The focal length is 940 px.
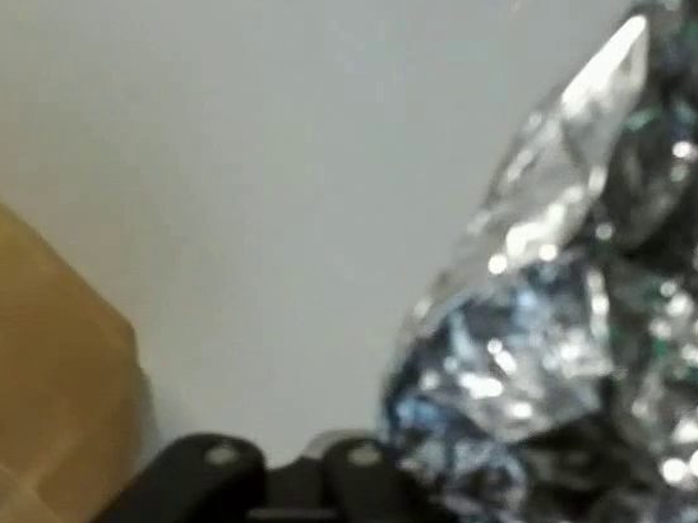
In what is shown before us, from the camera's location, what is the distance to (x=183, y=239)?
0.258 meters

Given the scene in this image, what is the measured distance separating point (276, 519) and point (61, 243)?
173mm

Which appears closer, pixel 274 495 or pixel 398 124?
pixel 274 495

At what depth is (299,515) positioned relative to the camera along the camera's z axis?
0.365ft

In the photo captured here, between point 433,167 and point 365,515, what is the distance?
146 millimetres

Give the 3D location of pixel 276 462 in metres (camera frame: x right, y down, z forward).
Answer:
(-0.022, 0.060, 0.274)

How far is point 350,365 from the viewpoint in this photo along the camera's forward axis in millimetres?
262

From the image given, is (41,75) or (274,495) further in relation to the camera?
(41,75)

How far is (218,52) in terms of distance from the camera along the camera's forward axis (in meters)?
0.242

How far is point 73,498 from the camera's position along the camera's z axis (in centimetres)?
20.6

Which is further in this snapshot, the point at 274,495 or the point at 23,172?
the point at 23,172

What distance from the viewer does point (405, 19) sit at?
0.770 ft

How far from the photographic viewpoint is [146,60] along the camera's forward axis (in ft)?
0.803

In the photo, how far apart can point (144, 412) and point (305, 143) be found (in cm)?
9.5

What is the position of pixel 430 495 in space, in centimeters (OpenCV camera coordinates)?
(1.0, 2.9, 11.6)

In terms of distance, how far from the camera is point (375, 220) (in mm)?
250

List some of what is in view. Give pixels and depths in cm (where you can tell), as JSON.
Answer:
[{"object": "counter", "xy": [232, 114], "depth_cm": 24.6}, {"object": "foil", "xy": [628, 292]}]

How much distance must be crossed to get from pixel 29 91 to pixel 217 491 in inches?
6.74
